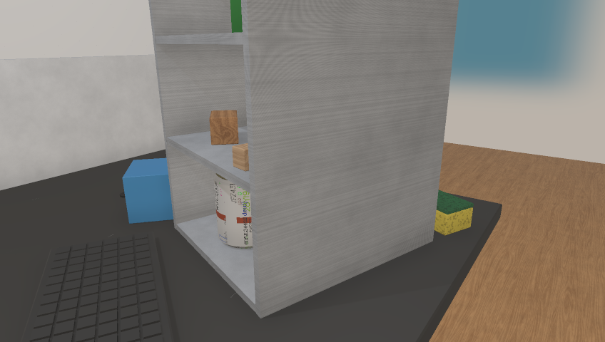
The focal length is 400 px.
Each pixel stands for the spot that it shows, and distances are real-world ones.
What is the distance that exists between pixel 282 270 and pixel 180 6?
0.372 metres

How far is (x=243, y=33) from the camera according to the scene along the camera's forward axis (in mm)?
334

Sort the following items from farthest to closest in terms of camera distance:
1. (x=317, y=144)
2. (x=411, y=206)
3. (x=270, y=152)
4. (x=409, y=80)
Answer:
(x=411, y=206)
(x=409, y=80)
(x=317, y=144)
(x=270, y=152)

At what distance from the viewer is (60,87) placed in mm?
850

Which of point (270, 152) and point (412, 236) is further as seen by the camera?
point (412, 236)

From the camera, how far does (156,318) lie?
39.1cm

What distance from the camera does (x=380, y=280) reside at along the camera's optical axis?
0.482 m

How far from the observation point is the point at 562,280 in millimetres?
2129

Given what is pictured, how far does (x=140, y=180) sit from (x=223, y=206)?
0.589ft

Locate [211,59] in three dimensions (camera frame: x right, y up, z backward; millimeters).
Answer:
(-131, 161, -576)

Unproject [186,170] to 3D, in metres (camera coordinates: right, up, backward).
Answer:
(-0.173, 0.001, -0.596)

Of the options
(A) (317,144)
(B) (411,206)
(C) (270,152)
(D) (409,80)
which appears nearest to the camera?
(C) (270,152)

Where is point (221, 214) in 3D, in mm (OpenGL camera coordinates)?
(-107, -57, -525)

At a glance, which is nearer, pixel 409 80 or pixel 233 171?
pixel 233 171

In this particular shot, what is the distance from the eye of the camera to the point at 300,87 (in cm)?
37.1

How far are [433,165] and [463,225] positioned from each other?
13.7 cm

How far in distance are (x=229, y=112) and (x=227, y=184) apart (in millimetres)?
104

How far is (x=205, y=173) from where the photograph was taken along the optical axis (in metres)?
0.615

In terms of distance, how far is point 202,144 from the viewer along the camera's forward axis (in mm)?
521

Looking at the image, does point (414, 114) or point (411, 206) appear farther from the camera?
point (411, 206)

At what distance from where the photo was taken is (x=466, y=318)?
184.2 centimetres

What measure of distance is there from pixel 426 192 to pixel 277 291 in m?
0.245

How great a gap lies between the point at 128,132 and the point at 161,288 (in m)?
0.658
